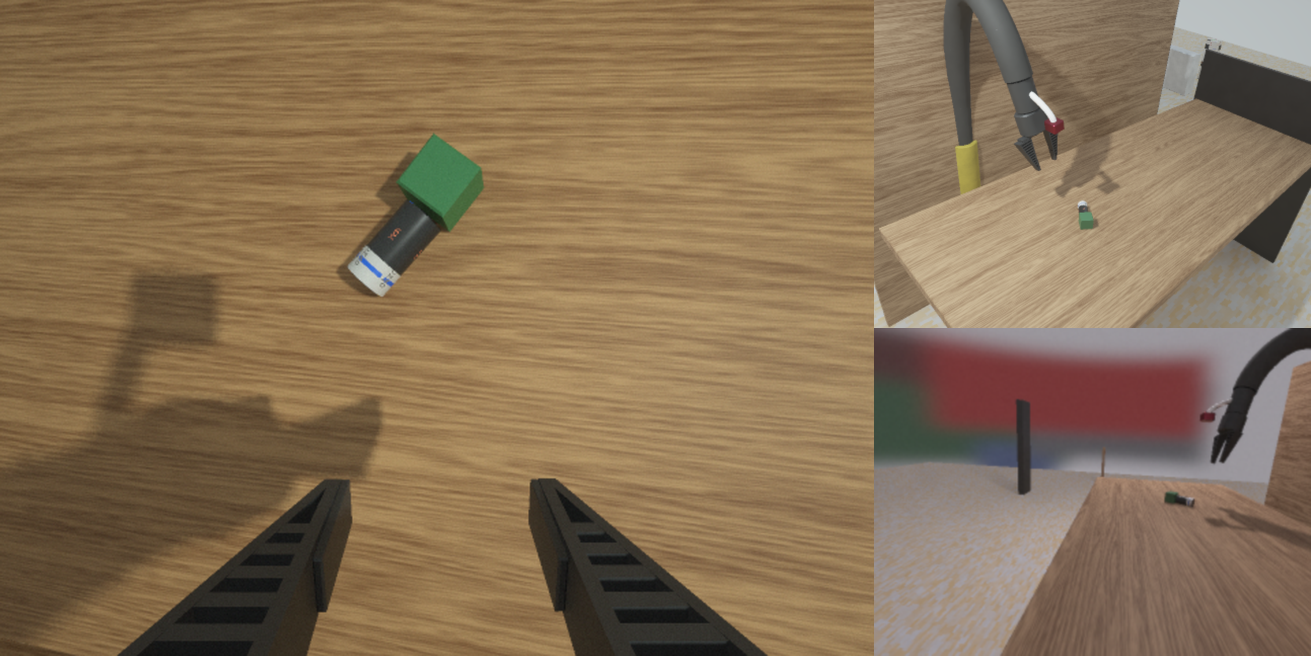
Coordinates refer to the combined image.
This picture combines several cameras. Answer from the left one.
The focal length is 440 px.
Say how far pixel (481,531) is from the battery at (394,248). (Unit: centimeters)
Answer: approx. 16.4 cm
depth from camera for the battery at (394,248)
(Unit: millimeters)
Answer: approx. 234 mm
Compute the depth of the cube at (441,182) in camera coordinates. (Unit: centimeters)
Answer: approx. 22.5 cm
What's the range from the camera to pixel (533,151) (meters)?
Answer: approx. 0.251 m
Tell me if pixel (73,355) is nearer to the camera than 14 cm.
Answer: no
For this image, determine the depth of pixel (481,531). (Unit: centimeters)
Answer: approx. 24.5 cm
